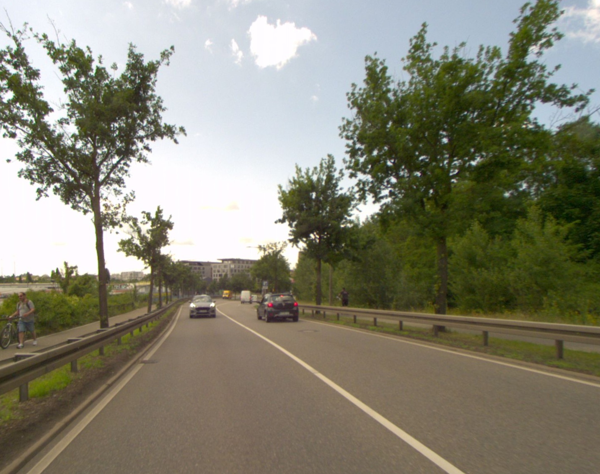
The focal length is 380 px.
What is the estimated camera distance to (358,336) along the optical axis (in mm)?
14028

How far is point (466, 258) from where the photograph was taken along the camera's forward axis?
24.3 metres

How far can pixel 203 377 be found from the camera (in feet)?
23.0

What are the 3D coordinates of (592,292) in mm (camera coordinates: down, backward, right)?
(2716, -20295, 12747)

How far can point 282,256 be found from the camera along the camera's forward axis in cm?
3658

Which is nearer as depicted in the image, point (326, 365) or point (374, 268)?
point (326, 365)

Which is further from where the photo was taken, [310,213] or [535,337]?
[310,213]

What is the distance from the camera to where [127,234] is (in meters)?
20.9

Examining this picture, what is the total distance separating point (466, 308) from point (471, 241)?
4.23 m

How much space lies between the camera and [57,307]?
14784 mm

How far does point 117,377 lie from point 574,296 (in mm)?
18636

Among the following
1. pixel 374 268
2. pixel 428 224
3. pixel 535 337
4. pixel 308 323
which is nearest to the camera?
pixel 535 337

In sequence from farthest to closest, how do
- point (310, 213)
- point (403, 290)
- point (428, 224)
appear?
point (403, 290) → point (310, 213) → point (428, 224)

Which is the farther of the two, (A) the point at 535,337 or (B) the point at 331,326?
(B) the point at 331,326

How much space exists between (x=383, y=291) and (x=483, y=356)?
70.0 feet

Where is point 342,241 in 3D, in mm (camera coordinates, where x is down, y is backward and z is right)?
(334, -24252, 2233)

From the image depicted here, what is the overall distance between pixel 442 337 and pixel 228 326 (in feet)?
31.7

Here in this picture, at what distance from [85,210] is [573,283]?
1927 cm

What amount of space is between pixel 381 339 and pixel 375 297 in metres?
16.9

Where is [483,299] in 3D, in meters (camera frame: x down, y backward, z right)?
(3.59, -23.48, 9.72)

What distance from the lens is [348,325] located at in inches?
672

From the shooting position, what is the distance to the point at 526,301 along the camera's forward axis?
19.0 metres

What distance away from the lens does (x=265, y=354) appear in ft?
32.8
